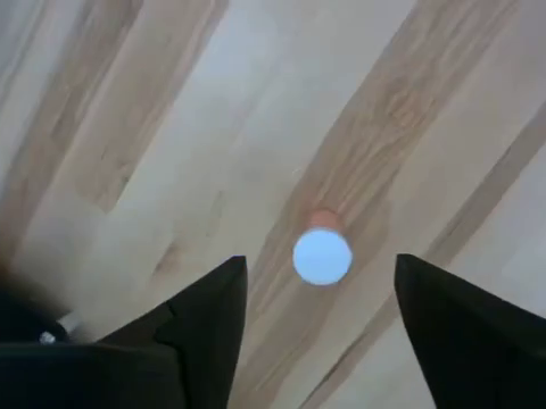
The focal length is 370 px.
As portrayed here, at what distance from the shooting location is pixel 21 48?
0.230 meters

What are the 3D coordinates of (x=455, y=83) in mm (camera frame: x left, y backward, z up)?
(-102, -201, 68)

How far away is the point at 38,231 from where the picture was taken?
0.251 meters

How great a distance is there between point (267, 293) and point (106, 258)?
0.362ft

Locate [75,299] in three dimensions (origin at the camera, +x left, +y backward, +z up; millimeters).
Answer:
(136, -257, -65)

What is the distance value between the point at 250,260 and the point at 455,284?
0.164 metres

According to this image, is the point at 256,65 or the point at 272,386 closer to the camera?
the point at 256,65

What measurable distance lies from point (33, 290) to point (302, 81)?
230mm

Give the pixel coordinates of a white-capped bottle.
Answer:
(322,253)

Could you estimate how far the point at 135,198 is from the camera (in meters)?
0.238

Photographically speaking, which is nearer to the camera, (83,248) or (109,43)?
(109,43)

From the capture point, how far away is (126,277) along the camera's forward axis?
249mm

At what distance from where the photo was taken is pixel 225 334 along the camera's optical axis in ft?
0.269

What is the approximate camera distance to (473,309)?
2.69 inches

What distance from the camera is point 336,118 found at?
0.213m

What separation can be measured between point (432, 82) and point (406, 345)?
0.162 metres

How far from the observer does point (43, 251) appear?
253 mm

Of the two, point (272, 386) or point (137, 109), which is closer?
point (137, 109)
